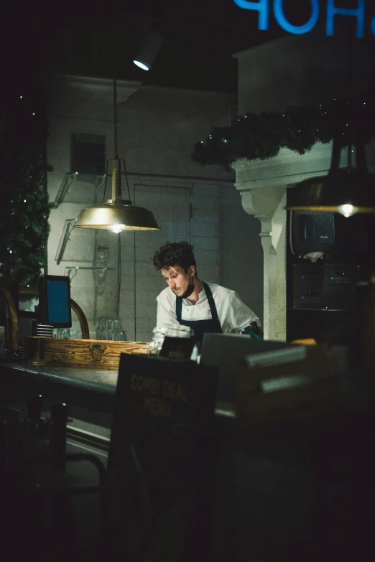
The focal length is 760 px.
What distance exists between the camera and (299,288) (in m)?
6.03

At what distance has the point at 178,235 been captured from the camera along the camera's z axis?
26.1 feet

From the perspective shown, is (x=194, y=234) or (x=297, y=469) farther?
(x=194, y=234)

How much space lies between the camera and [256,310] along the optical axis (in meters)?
8.39

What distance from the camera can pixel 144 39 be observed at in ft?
17.7

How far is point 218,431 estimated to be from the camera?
248 cm

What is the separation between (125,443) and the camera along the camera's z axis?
2.55 m

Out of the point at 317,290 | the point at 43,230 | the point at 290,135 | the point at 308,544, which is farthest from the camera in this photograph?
the point at 43,230

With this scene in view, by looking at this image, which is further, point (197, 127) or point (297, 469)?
point (197, 127)

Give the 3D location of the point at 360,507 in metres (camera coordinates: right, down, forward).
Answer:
(0.50, 0.65, 2.18)

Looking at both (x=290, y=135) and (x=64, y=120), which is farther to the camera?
(x=64, y=120)

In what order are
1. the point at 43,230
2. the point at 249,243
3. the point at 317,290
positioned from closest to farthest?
the point at 317,290, the point at 43,230, the point at 249,243

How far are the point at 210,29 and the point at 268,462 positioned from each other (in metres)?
3.47

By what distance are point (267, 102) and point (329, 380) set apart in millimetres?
4348

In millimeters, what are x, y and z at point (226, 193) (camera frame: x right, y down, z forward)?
(426, -953, 8289)

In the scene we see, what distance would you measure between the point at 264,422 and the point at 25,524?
112cm

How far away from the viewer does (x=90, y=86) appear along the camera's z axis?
291 inches

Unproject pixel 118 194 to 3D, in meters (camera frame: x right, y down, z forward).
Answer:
(-0.39, -0.49, 4.32)

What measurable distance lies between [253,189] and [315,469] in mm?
4116

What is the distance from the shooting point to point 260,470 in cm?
239

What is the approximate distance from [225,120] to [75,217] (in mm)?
2035

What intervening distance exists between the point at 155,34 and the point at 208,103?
273 cm

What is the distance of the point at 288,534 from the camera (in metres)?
2.33
